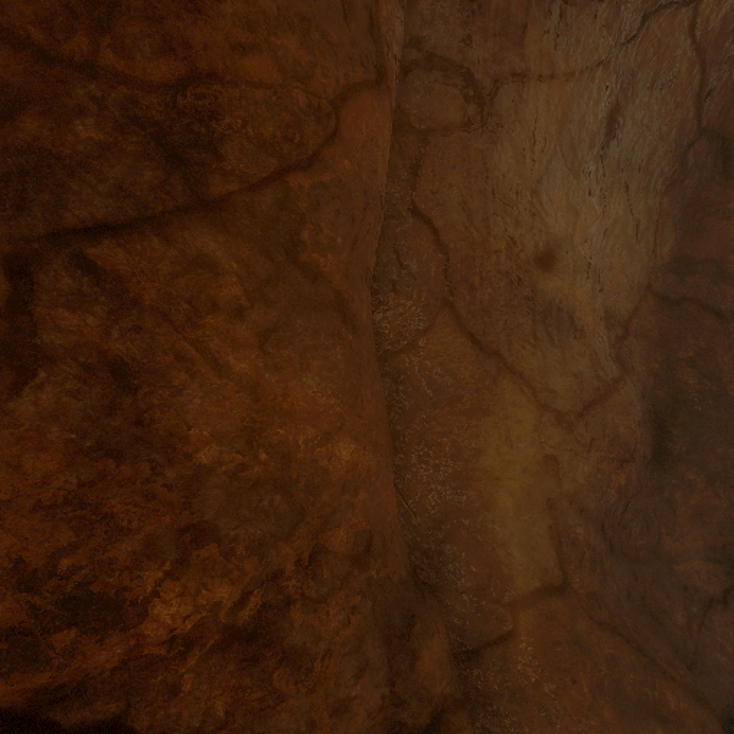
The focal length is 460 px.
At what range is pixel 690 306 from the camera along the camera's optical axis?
4.22m

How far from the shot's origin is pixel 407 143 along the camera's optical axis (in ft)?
8.39

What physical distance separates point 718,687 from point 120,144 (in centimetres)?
455

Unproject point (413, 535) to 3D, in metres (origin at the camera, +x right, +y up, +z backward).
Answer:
(0.27, -0.98, -2.62)

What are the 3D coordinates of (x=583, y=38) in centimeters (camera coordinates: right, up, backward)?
(121, 184, -266)

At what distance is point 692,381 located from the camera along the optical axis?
406 centimetres

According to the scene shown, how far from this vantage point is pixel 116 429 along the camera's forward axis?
1.37m

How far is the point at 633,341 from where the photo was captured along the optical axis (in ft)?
12.9

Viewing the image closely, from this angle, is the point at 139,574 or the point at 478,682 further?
the point at 478,682

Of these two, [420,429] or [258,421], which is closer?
[258,421]

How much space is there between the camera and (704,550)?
3.75 metres

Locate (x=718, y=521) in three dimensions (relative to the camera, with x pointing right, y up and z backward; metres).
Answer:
(3.03, -1.34, -3.91)

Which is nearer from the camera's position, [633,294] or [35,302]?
[35,302]

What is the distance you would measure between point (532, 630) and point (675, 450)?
254 centimetres

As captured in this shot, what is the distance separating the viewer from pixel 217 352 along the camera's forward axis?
1621 mm

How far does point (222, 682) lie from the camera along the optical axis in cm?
142

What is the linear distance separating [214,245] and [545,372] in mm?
2122

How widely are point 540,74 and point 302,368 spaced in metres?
2.19

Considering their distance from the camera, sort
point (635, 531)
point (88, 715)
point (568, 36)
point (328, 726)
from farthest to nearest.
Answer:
point (635, 531), point (568, 36), point (328, 726), point (88, 715)

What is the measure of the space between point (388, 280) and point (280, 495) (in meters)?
1.52

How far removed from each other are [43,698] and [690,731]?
2973 millimetres

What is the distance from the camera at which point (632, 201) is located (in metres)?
3.68

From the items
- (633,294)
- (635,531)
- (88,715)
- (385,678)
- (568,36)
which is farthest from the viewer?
(633,294)
